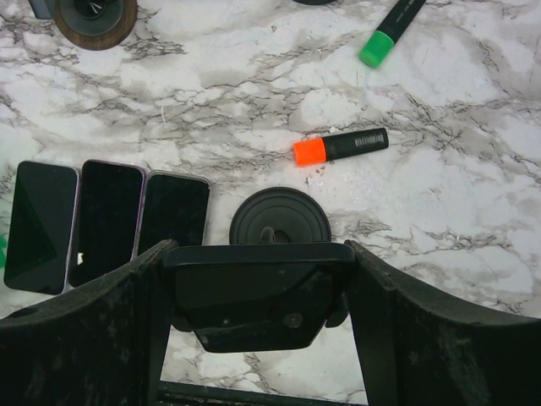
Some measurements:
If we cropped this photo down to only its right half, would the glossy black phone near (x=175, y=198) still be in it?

no

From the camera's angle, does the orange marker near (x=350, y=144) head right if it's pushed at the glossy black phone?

no

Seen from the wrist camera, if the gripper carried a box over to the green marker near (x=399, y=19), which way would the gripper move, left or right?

right

